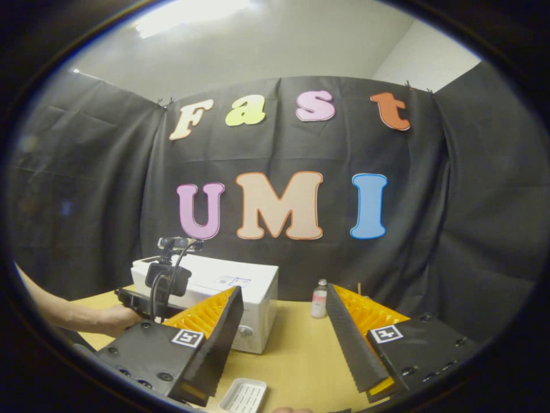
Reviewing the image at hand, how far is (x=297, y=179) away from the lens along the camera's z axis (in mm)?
730

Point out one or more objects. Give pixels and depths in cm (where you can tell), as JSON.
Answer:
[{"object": "white microwave oven", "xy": [252, 292], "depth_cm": 38.0}, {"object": "wooden worktop", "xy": [298, 355]}, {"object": "small bottle", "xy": [319, 299], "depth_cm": 56.3}, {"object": "white tray", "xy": [243, 396]}]

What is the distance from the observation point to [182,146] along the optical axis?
86.0cm

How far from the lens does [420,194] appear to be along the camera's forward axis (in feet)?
1.97

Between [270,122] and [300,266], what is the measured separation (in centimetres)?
73.9

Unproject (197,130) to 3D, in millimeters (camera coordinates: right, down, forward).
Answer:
(-423, -467, 853)

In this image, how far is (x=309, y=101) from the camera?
749 millimetres

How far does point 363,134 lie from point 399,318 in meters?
0.81

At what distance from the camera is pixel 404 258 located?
0.63 m

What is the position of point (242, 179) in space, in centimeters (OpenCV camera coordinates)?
(-14.0, -13.1, 77.5)

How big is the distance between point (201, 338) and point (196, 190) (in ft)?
2.77

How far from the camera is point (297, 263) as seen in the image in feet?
2.35

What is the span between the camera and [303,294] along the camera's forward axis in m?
0.70

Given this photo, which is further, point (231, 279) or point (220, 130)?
point (220, 130)

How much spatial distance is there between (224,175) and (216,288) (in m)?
0.57

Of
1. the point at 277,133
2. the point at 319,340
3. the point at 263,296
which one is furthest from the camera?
the point at 277,133

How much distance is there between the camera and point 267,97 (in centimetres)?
79.4

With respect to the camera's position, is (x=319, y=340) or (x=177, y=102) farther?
(x=177, y=102)
